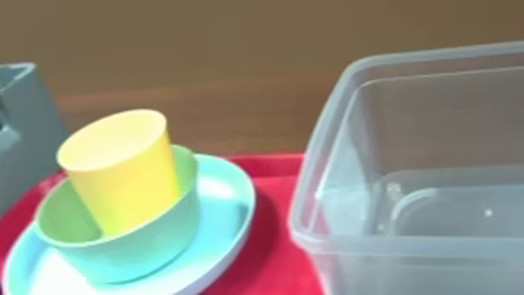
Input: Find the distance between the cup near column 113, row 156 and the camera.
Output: Estimated at 37.9 cm.
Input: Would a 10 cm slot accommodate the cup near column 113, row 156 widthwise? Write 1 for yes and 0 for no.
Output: 1
